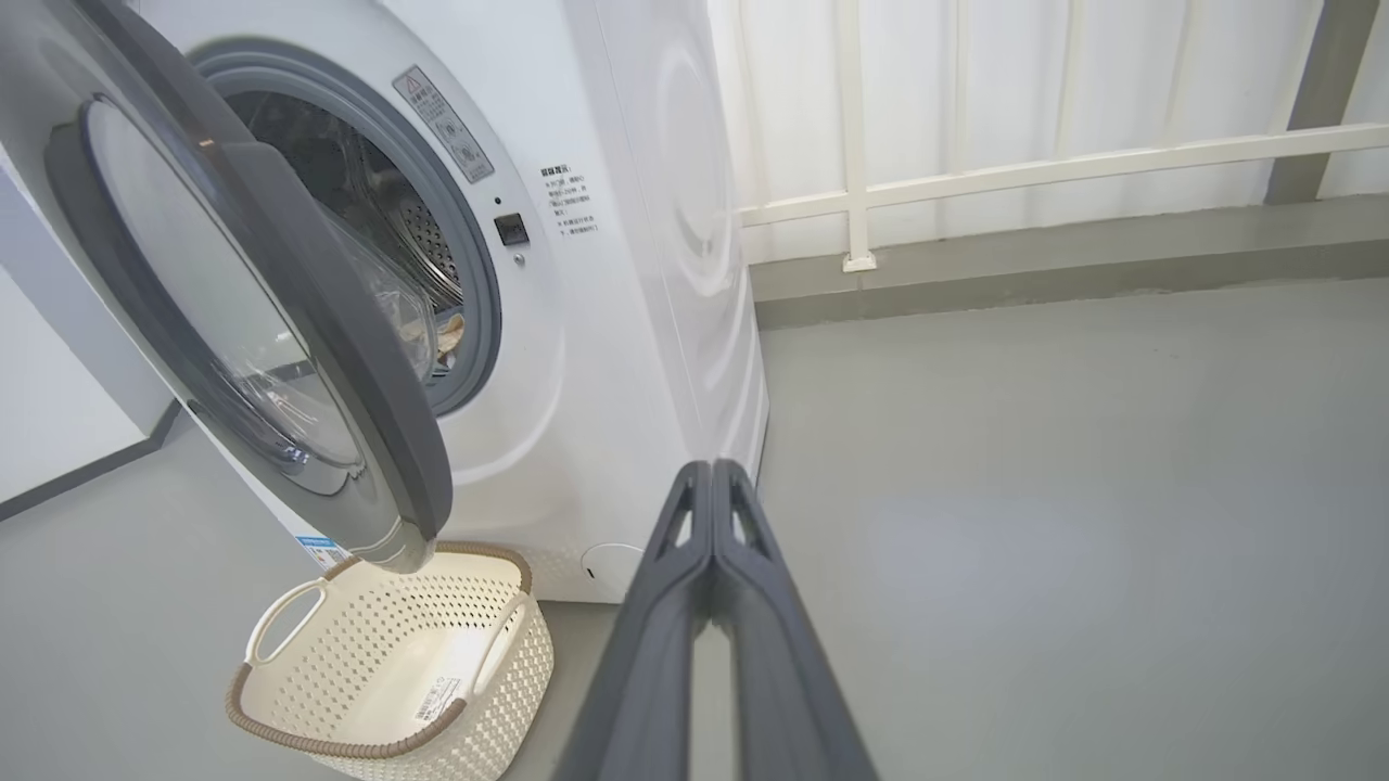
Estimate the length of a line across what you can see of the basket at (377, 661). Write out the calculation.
True span ≈ 30.6 cm
Opposite edges: (243, 661), (553, 661)
Span in the image = 553 - 243 = 310 px
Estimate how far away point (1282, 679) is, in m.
0.39
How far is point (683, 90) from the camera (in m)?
0.48
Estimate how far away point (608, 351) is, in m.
0.41
